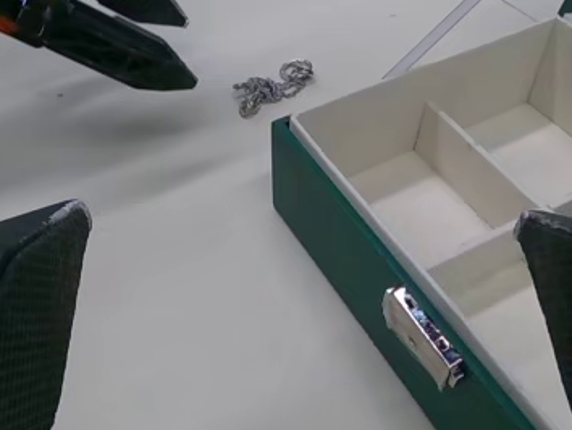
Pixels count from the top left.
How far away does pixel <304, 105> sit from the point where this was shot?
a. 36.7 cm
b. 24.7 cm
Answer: a
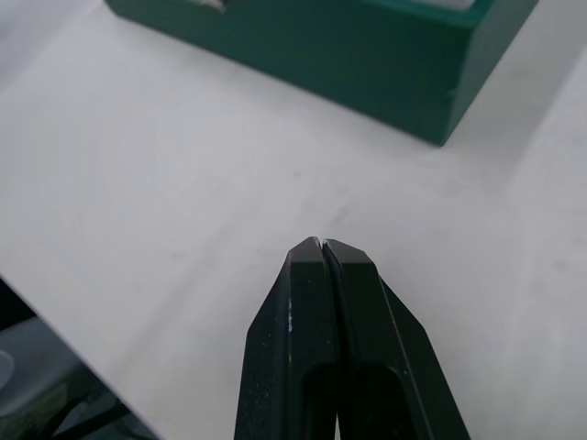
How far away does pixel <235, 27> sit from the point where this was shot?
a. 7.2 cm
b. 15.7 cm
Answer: b
